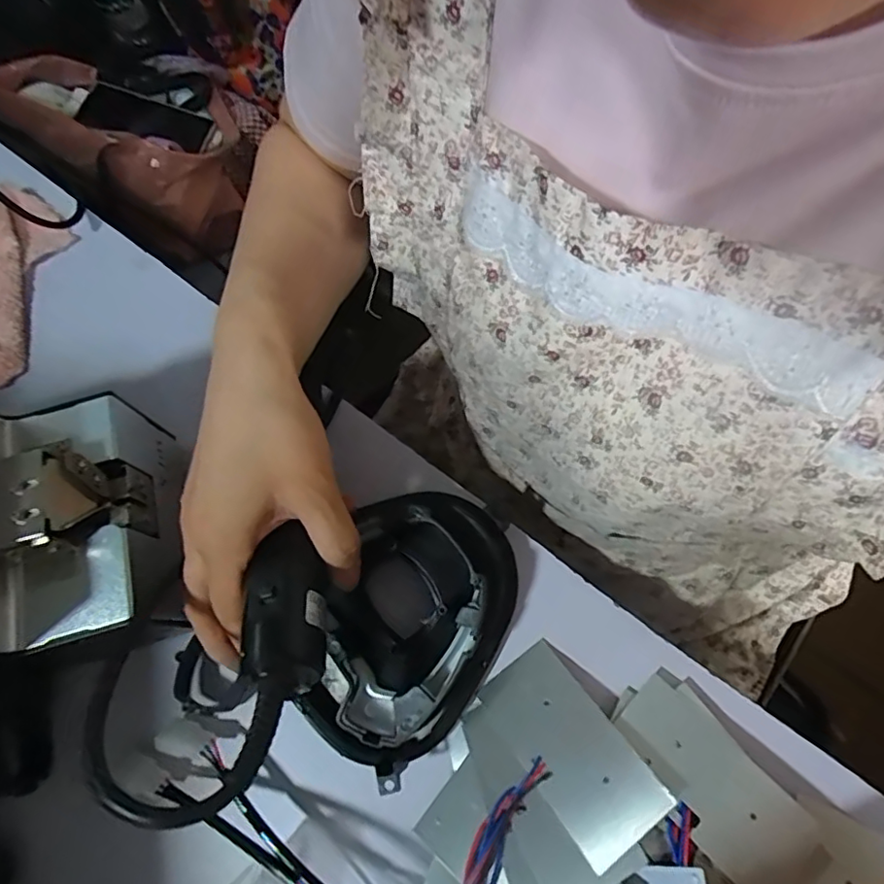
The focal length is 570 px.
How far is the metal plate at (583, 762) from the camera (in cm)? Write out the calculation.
Edge pixels: (479, 691), (617, 862)
Physical size ≈ 11.5 cm
Apparent size = sqrt((617 - 479)^2 + (862 - 691)^2) = 220 px
Distance = focal length * physical size / apparent size = 570 * 11.5 / 220 = 29.8 cm
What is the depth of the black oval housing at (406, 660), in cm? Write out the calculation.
Edge pixels: (473, 503), (381, 794)
Physical size ≈ 16.9 cm
Apparent size = sqrt((473 - 381)^2 + (794 - 503)^2) = 305 px
Distance = focal length * physical size / apparent size = 570 * 16.9 / 305 = 31.6 cm
